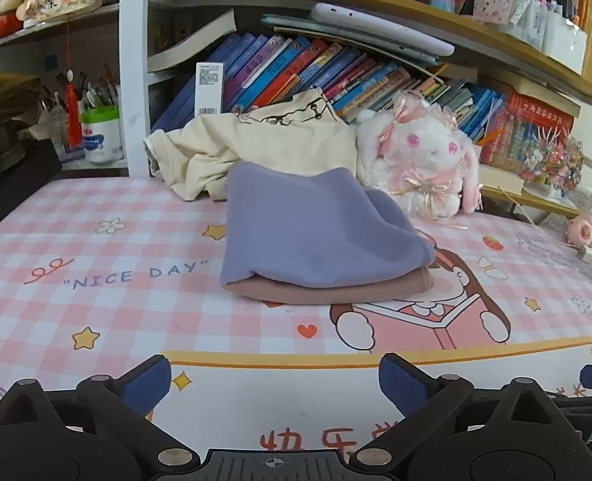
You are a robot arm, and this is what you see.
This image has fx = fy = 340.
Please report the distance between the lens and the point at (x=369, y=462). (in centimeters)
The camera is 5.6 centimeters from the point at (x=369, y=462).
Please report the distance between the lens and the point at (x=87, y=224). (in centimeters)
The camera is 38.6 centimeters from the point at (x=87, y=224).
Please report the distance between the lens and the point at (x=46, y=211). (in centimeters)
The camera is 40.5 centimeters from the point at (x=46, y=211).
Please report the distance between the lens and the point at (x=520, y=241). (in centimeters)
The camera is 49.2 centimeters from the point at (x=520, y=241).
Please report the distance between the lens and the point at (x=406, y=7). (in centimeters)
The camera is 40.3 centimeters from the point at (x=406, y=7).
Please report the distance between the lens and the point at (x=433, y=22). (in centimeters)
The camera is 45.4 centimeters from the point at (x=433, y=22).
